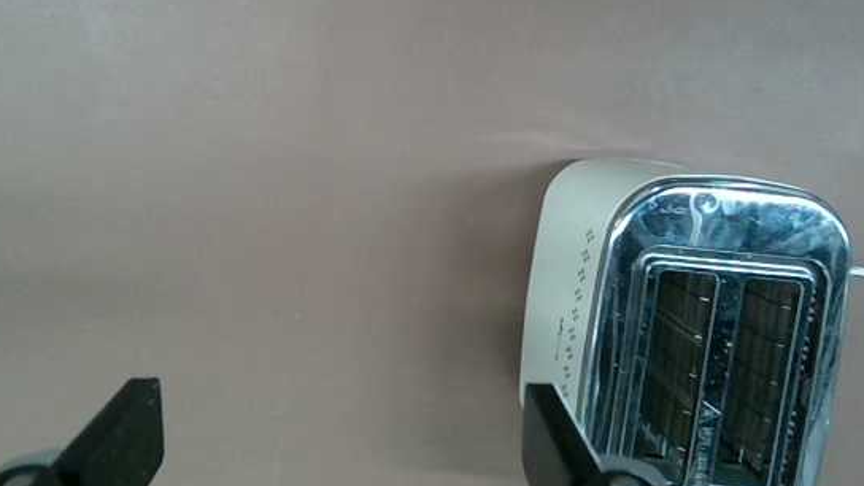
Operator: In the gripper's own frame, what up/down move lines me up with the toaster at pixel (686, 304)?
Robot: Move 2.0 in down.
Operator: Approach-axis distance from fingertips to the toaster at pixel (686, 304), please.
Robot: Around 8.6 in to go.
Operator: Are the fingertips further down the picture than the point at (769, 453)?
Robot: No.
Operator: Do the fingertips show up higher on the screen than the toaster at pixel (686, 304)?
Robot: No.
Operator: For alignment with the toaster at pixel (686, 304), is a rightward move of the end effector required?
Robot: Yes
